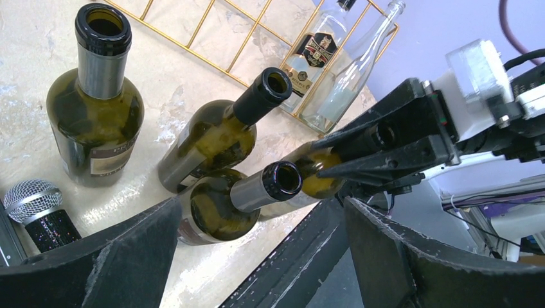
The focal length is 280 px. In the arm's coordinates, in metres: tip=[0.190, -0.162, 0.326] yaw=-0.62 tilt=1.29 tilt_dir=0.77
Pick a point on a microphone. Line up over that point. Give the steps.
Microphone: at (33, 205)
Spot straight below the gripper: (155, 246)
Gap right in the image ≈ -0.141 m
Gap up in the image ≈ 0.033 m
Image right, in the arm's axes = (cos(yaw), sin(yaw)) = (cos(-0.62), sin(-0.62)) = (0.814, -0.581)
Image up, in the arm's axes = (-sin(yaw), cos(yaw)) = (0.581, 0.814)
Move = gap right · image right + gap up · image up = -0.141 · (0.814, -0.581) + 0.033 · (0.581, 0.814) = (-0.096, 0.109) m
Target = tip + move = (0.190, -0.162) + (-0.096, 0.109) = (0.094, -0.053) m
Distance to move = √((-0.096)² + 0.109²) = 0.145 m
Already lined up (within 0.02 m)? 0.145 ≥ 0.02, so no
